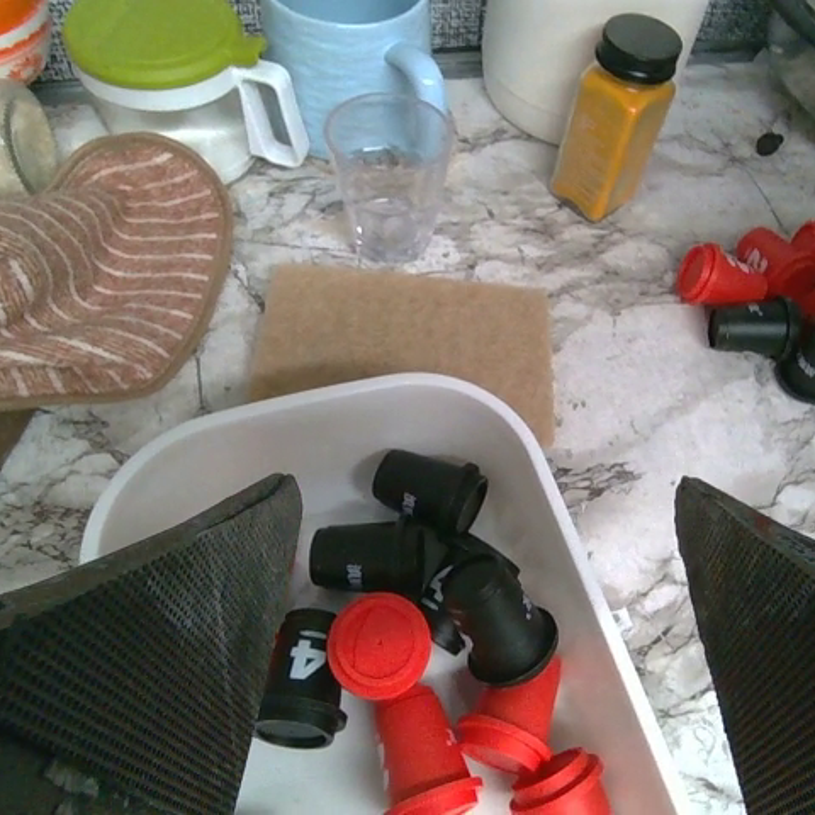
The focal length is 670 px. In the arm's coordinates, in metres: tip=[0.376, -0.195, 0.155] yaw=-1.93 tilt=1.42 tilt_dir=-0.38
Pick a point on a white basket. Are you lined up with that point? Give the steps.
White basket: at (328, 437)
Going straight down, the gripper lands at: (431, 621)
Error right in the image: about -0.046 m
Error up in the image: about 0.069 m
Image right, in the arm's axes = (cos(yaw), sin(yaw)) = (cos(-1.93), sin(-1.93)) = (-0.352, -0.936)
Image up, in the arm's axes = (-sin(yaw), cos(yaw)) = (0.936, -0.352)
Move = error right * image right + error up * image up = -0.046 * (-0.352, -0.936) + 0.069 * (0.936, -0.352) = (0.081, 0.019) m
Goal = tip + move = (0.376, -0.195) + (0.081, 0.019) = (0.457, -0.176) m
Length of the move = sqrt(0.081^2 + 0.019^2) = 0.083 m
Lined up (within 0.02 m)? 0.083 >= 0.02, so no
